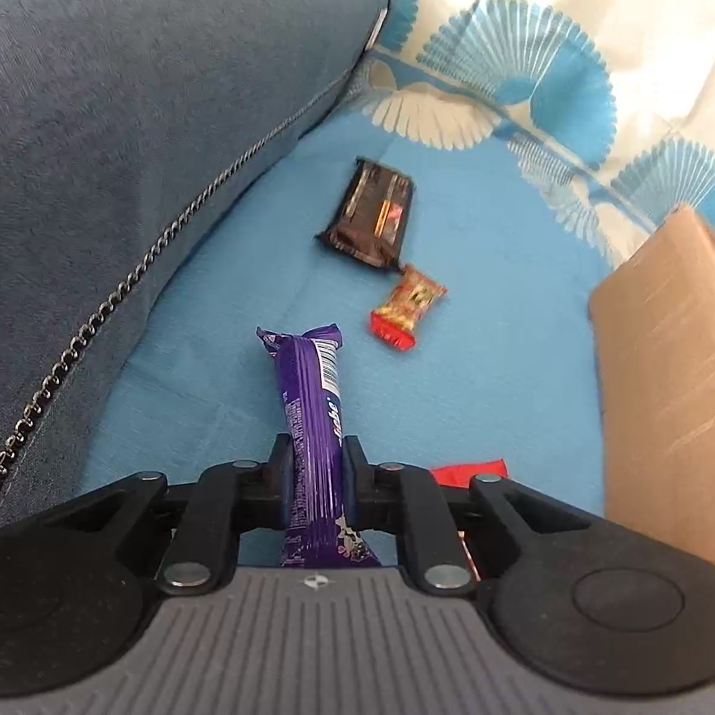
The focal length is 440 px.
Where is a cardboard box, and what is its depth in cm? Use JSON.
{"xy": [682, 404], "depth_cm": 19.3}
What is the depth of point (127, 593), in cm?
5.3
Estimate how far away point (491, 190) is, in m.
0.388
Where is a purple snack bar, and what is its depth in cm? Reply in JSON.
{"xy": [321, 538], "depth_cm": 12.3}
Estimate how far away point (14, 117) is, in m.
0.075
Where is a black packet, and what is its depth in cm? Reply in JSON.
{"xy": [367, 229], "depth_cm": 26.6}
